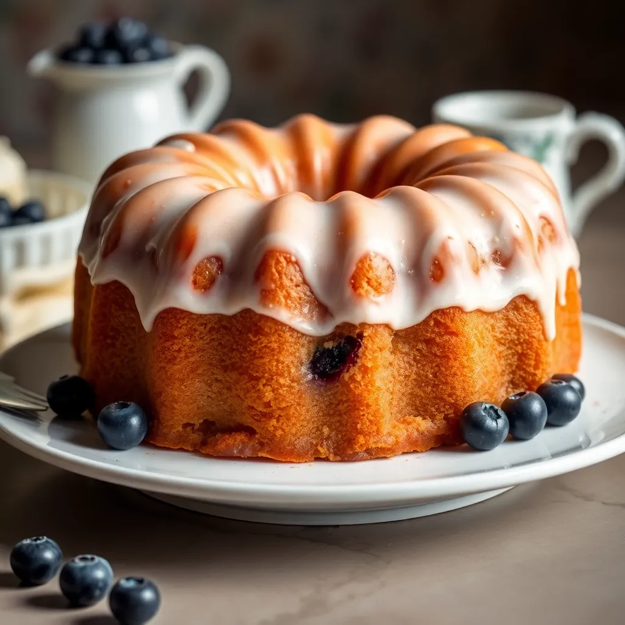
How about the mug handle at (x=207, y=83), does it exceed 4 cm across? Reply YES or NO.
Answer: NO
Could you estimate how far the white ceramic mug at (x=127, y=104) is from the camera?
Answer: 93.3 cm
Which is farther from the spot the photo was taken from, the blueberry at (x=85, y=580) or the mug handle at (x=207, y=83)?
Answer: The mug handle
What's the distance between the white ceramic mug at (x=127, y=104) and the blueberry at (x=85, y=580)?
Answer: 45.1 cm
